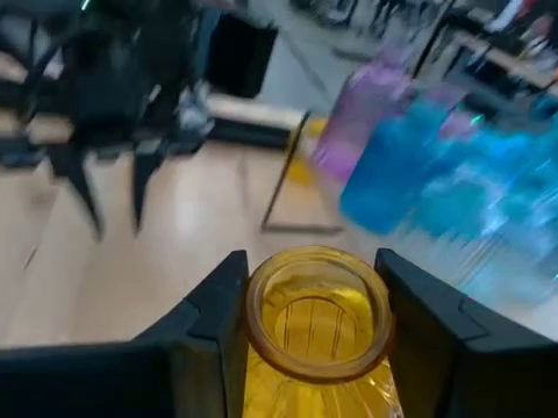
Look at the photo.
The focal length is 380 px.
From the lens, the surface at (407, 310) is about 8cm away.
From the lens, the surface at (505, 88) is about 325cm away.
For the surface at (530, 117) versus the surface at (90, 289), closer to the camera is the surface at (90, 289).
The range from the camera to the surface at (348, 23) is 545cm.
